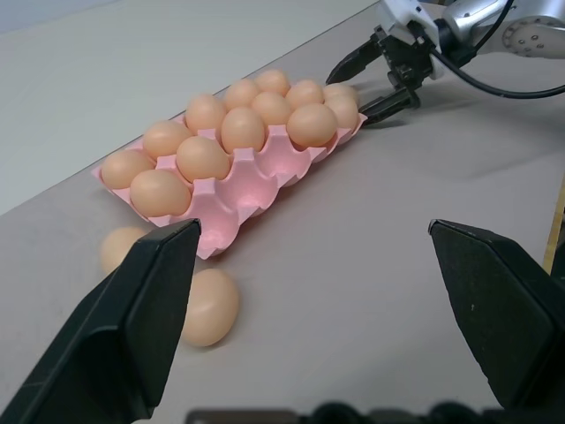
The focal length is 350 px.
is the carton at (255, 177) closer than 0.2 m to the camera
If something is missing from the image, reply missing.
No
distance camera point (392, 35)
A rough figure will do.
About 0.35 m
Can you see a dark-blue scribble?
No
